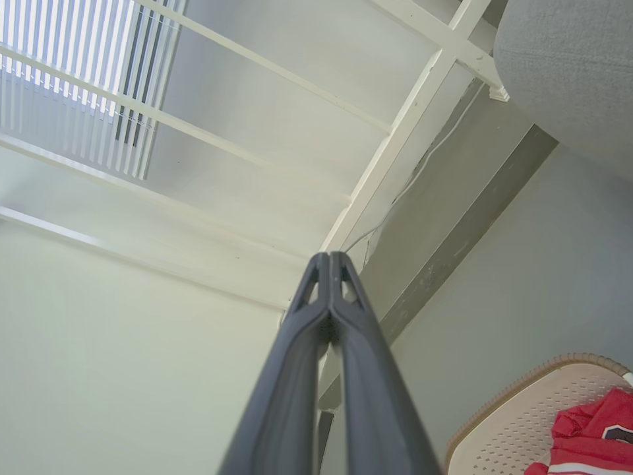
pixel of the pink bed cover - Not found.
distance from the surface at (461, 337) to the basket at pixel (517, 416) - 27.2 centimetres.
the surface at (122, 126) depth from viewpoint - 88.9 centimetres.
